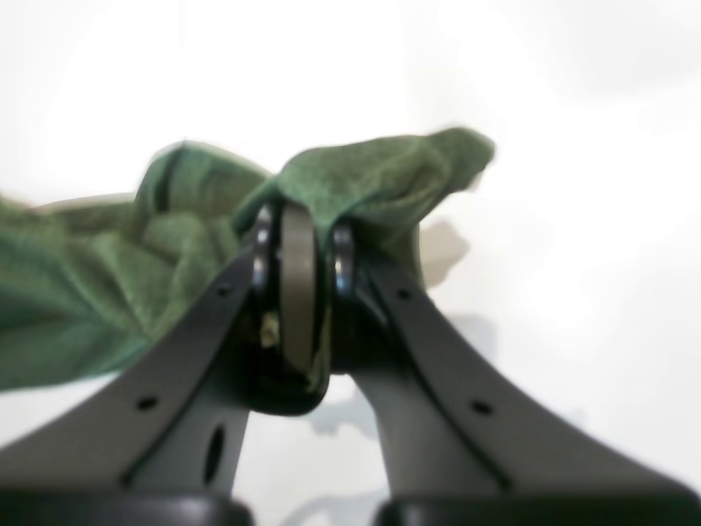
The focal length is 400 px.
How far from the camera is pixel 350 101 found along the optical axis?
0.26m

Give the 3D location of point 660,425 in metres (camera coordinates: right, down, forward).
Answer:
(0.184, 0.097, 0.256)

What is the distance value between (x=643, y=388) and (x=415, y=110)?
21.7cm

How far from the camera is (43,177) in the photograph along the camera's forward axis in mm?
284

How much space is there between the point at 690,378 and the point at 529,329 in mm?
92

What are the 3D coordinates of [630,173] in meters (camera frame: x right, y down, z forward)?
(0.160, -0.052, 0.246)

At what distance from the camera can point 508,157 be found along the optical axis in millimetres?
253

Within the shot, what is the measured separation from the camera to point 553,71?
24.6 cm

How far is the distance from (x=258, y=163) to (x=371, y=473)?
22.1 centimetres

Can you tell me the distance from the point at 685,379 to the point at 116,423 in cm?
30.7

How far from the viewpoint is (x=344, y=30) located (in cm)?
25.7

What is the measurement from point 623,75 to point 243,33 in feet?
0.76

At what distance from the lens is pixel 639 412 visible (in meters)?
0.26

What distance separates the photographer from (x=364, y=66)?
258 millimetres

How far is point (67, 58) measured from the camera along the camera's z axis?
277 millimetres

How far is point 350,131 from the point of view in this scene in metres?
0.26

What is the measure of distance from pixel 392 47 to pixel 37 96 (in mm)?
265

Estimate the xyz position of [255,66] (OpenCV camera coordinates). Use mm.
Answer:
(-64, -132, 264)
